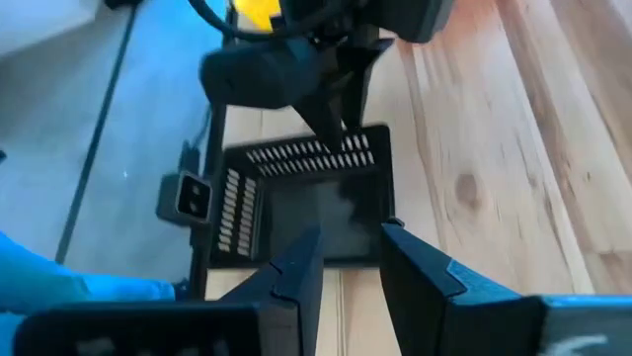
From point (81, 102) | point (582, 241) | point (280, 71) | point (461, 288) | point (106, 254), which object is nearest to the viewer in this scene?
point (461, 288)

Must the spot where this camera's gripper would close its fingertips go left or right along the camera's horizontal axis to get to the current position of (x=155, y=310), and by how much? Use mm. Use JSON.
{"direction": "left", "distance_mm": 29}

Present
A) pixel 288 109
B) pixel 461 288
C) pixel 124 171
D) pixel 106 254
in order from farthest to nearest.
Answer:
pixel 124 171
pixel 106 254
pixel 288 109
pixel 461 288

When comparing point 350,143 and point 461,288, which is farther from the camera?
point 350,143

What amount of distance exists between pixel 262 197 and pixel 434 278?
0.28 metres

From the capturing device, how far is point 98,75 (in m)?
2.17

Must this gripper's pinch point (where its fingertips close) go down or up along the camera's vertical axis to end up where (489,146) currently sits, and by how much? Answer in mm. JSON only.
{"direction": "up", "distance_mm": 47}

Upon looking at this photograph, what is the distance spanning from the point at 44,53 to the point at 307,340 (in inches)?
134.93

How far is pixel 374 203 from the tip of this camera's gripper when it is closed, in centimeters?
18.6

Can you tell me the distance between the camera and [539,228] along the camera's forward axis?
0.794 ft

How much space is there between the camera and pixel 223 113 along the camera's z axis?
1.301ft

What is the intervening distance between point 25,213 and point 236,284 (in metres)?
2.27

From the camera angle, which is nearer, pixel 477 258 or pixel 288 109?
pixel 477 258

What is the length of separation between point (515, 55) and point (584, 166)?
0.12 m

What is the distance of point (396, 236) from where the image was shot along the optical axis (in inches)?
3.61

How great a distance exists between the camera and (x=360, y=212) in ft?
0.96

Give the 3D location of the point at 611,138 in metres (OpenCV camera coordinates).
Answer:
(0.227, -0.032, 0.249)

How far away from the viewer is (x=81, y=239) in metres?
1.62

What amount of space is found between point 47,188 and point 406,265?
243.8cm

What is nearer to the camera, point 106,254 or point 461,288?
point 461,288

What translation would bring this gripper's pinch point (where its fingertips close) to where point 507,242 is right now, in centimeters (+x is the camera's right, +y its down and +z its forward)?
(13.2, 3.0, 13.7)

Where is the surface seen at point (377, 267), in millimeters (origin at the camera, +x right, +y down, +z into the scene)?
(40, 62, 228)

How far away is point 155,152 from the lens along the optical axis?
1685 millimetres

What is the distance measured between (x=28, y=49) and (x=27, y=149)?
107.5 centimetres

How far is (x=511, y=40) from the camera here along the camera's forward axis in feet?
1.01

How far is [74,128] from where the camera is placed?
2026 millimetres

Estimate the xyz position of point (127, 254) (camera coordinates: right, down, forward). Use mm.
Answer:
(-902, 348, 1485)
